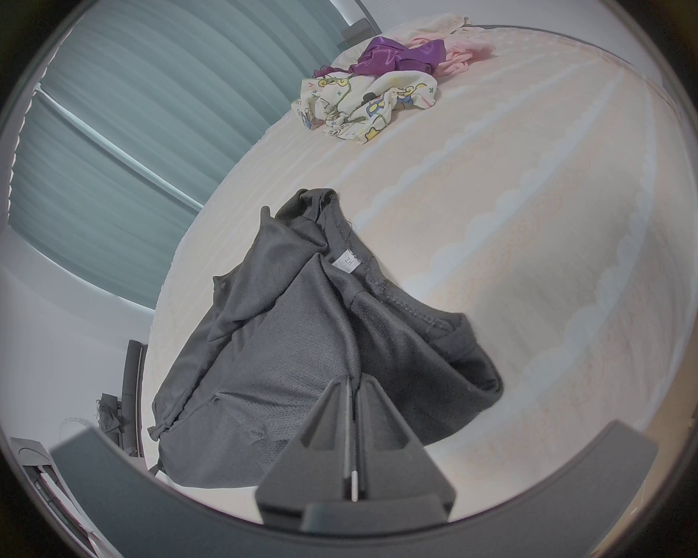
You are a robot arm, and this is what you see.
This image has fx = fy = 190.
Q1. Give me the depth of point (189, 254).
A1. Point (189, 254) has a depth from the camera of 59.5 cm.

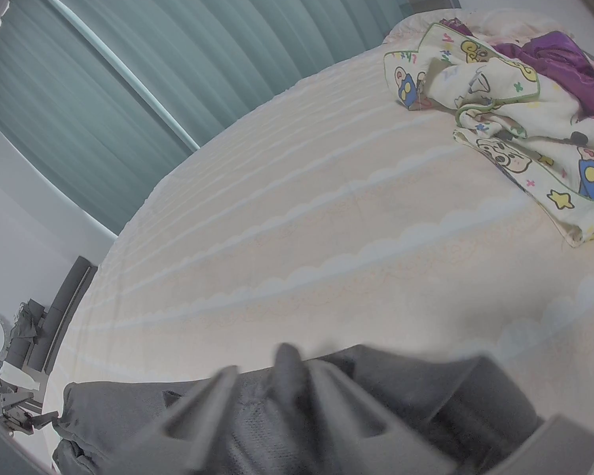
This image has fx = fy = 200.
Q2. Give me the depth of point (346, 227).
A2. Point (346, 227) has a depth from the camera of 16.1 cm.

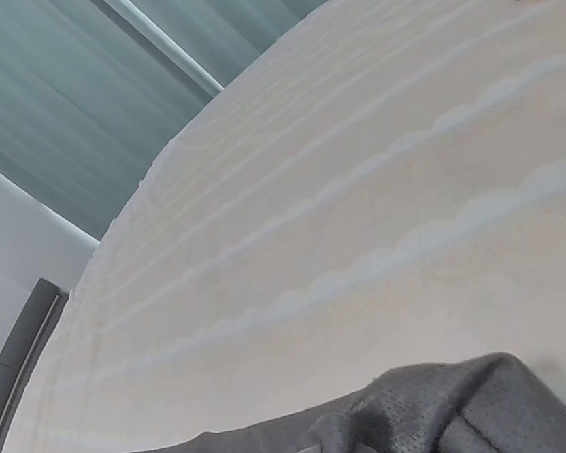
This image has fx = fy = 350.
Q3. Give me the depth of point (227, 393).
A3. Point (227, 393) has a depth from the camera of 17.8 cm.

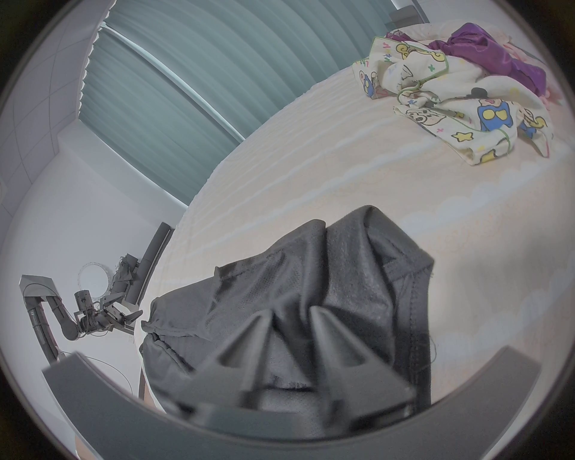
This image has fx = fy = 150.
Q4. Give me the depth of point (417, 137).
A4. Point (417, 137) has a depth from the camera of 11.2 cm.

